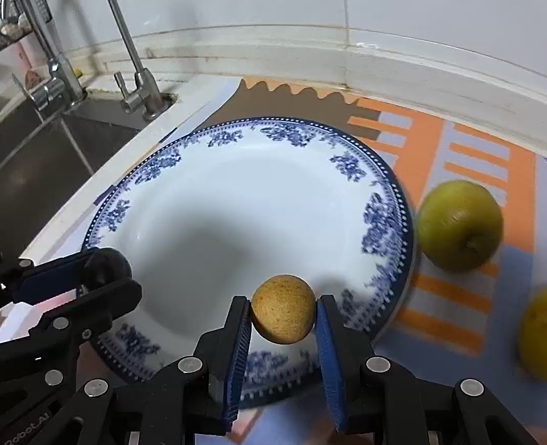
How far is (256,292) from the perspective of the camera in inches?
4.62

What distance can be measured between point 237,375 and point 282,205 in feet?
0.442

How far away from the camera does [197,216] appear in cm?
21.3

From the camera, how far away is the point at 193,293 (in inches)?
6.90

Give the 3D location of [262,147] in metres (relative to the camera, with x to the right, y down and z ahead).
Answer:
(-0.009, -0.058, 0.240)

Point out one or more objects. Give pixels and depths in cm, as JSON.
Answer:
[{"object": "small tan fruit", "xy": [282, 308], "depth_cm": 11.0}, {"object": "mat", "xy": [535, 194], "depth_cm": 17.4}]

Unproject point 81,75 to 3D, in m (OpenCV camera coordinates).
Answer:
(-0.426, -0.320, 0.552)

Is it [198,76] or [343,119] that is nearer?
[343,119]

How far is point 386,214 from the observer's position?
176 millimetres

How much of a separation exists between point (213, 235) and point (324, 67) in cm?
20.7

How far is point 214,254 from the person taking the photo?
191 millimetres

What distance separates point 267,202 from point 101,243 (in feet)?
0.401

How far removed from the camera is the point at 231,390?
0.071m

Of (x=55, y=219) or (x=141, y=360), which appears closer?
(x=141, y=360)

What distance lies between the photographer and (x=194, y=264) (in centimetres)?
18.9

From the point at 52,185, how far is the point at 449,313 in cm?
41.4

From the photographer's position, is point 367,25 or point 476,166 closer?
point 476,166

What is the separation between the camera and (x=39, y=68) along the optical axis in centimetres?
69.4
